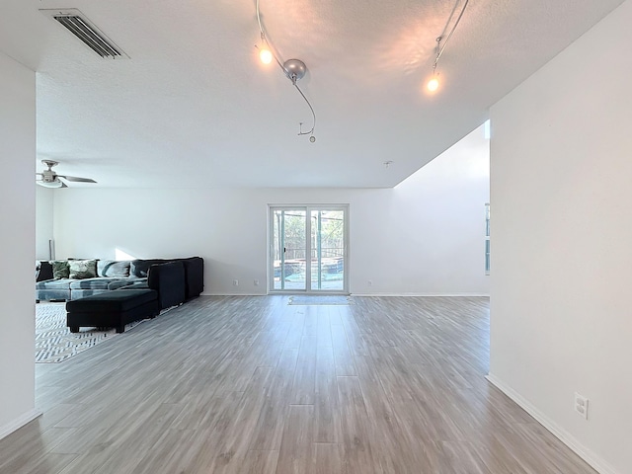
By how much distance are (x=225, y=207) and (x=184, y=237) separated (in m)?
1.20

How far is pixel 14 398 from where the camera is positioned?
201 cm

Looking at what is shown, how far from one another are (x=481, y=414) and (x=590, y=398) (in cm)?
71

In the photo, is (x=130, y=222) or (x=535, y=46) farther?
(x=130, y=222)

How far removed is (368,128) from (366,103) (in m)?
0.62

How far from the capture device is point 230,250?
6980 mm

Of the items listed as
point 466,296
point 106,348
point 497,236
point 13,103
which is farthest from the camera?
point 466,296

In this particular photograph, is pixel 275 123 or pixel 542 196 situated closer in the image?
pixel 542 196

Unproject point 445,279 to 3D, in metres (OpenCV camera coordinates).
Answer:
(2.90, 0.96, 6.69)

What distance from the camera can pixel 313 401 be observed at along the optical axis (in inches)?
93.8

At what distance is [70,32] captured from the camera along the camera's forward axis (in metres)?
1.70

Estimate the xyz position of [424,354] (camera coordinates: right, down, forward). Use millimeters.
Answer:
(1213, 1313, 3365)

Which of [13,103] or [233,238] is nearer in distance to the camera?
[13,103]

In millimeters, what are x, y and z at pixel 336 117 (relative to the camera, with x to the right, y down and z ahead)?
(195, -1153, 2883)

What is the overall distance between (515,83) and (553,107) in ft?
1.36

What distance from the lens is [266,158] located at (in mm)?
4363

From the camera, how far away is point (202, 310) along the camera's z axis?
5449 mm

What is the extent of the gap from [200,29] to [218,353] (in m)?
3.06

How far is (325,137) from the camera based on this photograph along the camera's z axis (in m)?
3.47

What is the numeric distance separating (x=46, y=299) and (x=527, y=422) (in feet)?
26.1

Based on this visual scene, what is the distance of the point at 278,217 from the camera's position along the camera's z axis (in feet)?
23.3

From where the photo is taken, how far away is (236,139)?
355 cm

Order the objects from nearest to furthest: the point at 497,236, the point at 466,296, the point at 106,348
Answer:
the point at 497,236 < the point at 106,348 < the point at 466,296
